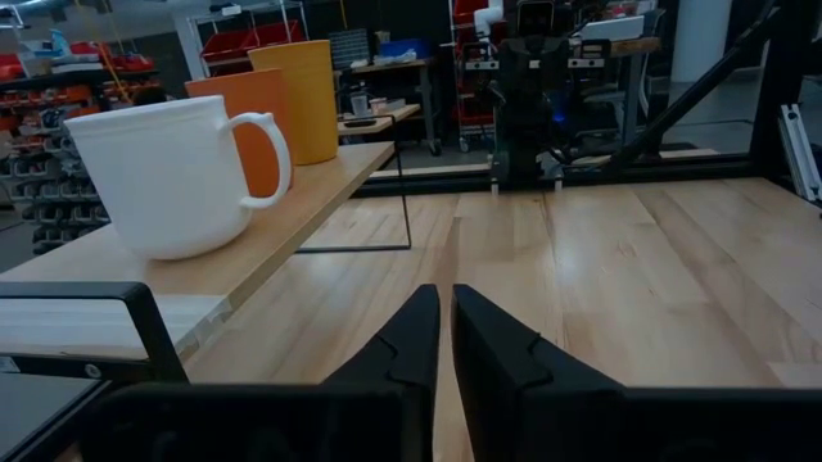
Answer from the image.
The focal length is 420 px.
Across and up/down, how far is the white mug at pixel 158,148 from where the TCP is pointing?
left: 15.0 centimetres, up: 2.3 centimetres
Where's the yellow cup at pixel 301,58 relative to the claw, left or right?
left
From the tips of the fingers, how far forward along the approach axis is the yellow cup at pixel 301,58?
35.0 centimetres
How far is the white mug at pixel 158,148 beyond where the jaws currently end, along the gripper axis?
13.0 centimetres
